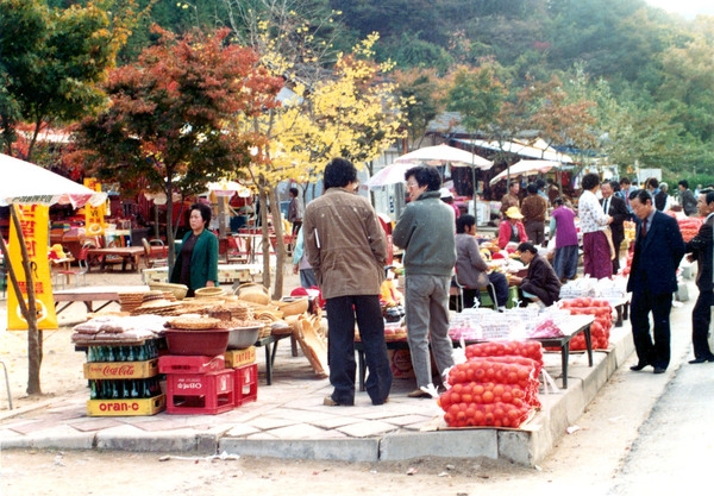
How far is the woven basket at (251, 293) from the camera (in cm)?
1057.8
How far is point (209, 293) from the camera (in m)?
9.648
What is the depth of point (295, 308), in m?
10.594
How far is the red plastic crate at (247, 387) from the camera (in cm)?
878.9
